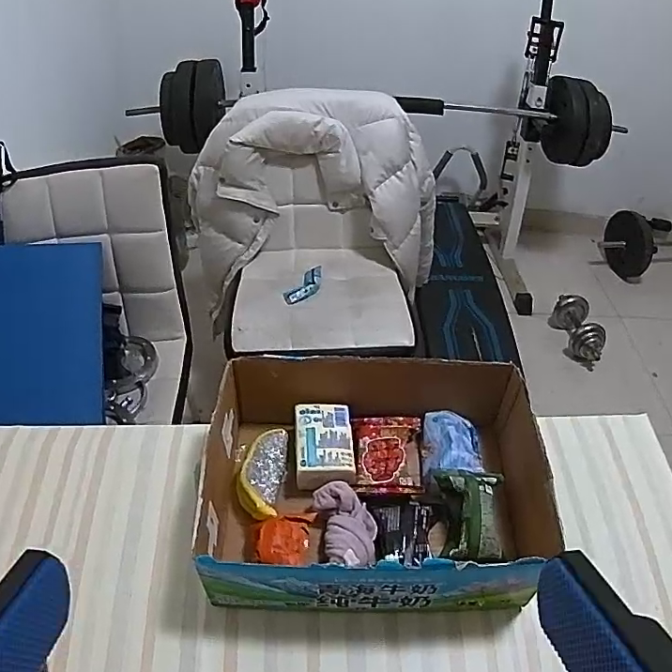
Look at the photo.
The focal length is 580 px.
**Question:** A vertical line starts at the photo's centre and slides sideways. To reach a side edge without ever crossing the green pouch, which way should it slide, left or right?
**Answer:** left

**Question:** For someone standing behind the camera and looking the same way, is the green pouch to their right or left?
**Answer:** right

